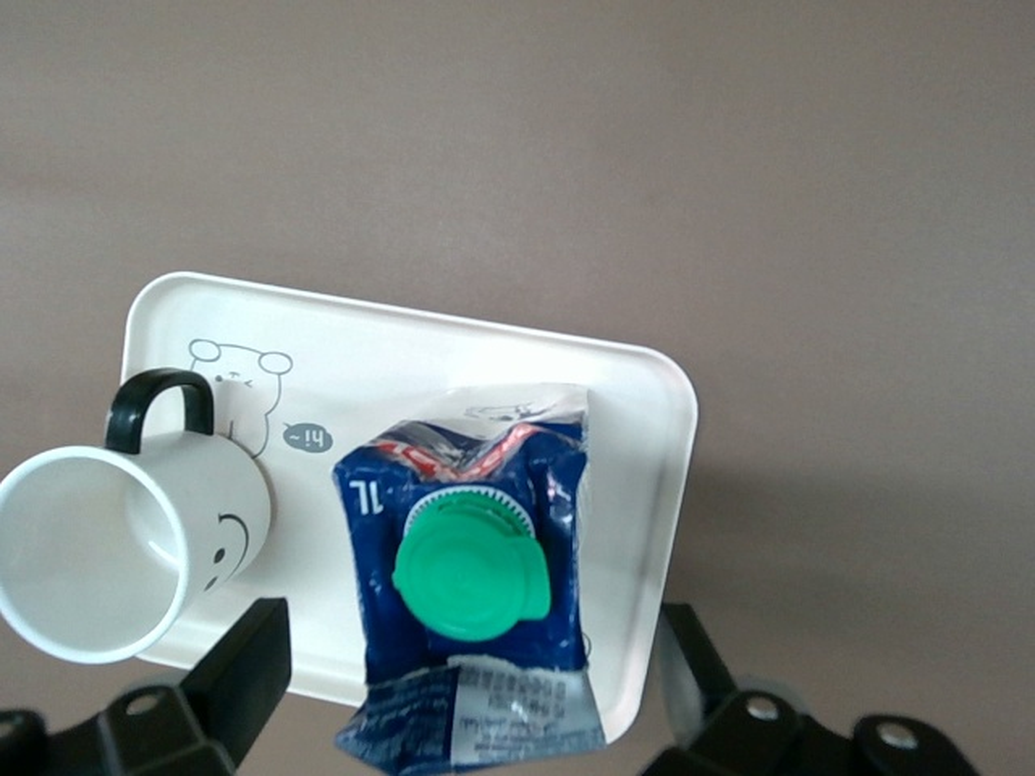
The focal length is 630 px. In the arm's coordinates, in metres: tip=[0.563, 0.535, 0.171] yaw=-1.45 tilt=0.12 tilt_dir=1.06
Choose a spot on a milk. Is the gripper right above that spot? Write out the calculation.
Milk: pixel (469, 582)
Where the gripper would land: (480, 618)
Error right in the picture: about 0.002 m
Error up in the picture: about 0.019 m
Picture right, in the arm's axes = (cos(yaw), sin(yaw)) = (cos(-1.45), sin(-1.45)) = (0.121, -0.993)
Picture up, in the arm's axes = (-sin(yaw), cos(yaw)) = (0.993, 0.121)
Move = error right * picture right + error up * picture up = 0.002 * (0.121, -0.993) + 0.019 * (0.993, 0.121) = (0.019, 0.000) m
Target = tip + move = (0.563, 0.535) + (0.019, 0.000) = (0.582, 0.535) m
Distance to move = sqrt(0.019^2 + 0.000^2) = 0.019 m
Lined up (within 0.02 m)? 0.019 < 0.02, so yes
